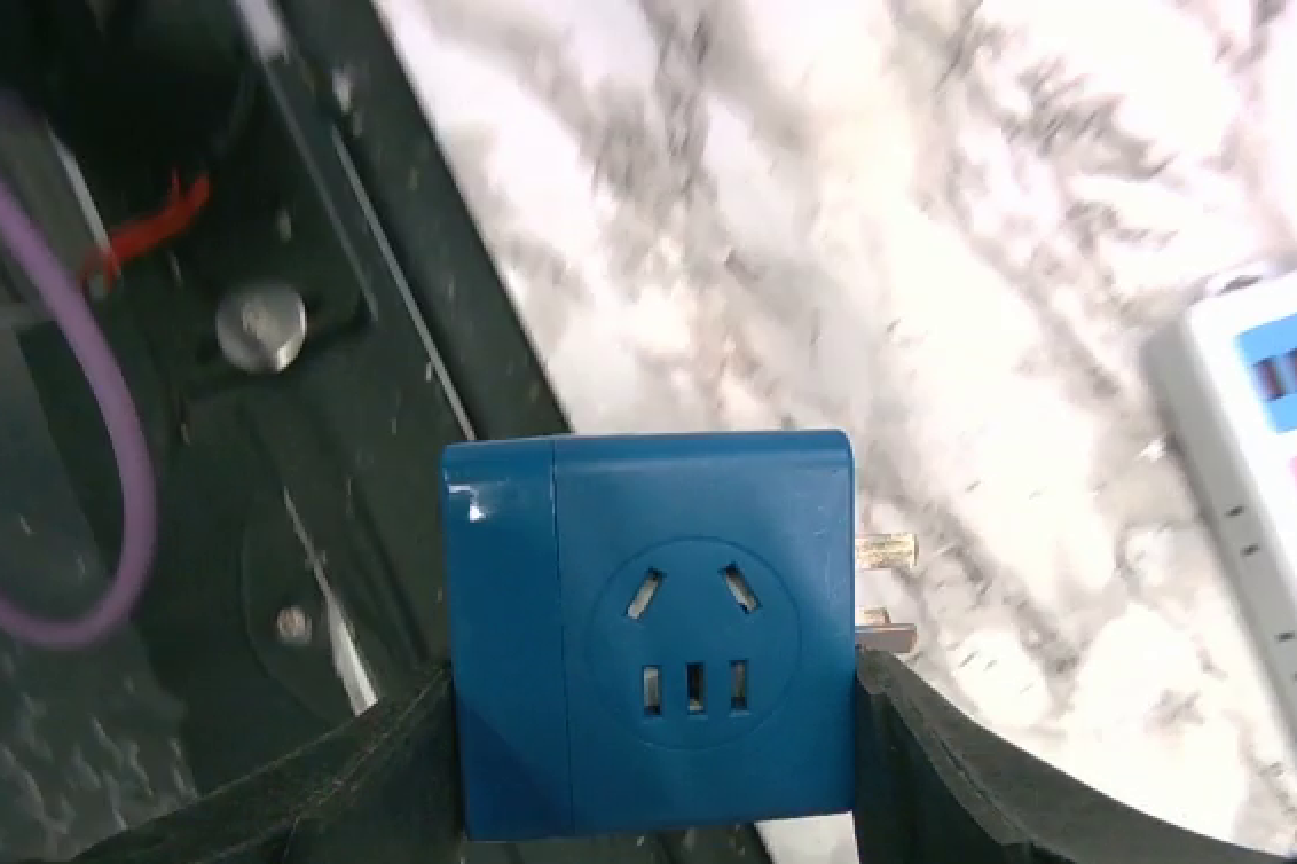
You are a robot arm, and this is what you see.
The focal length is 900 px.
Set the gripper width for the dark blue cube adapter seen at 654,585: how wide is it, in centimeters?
5.7 centimeters
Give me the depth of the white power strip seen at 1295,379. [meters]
0.277 meters
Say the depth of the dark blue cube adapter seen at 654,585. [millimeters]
127 millimeters
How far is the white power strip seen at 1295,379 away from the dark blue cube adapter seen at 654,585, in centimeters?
24.9 centimeters
